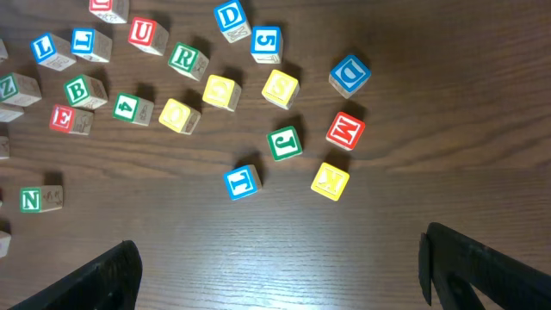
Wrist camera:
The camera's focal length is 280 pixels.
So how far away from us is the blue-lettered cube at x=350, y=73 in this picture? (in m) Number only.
0.282
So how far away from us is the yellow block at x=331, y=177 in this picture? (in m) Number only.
0.283
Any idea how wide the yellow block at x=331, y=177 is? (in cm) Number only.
3.1
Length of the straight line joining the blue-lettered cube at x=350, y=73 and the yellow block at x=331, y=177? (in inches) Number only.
4.2
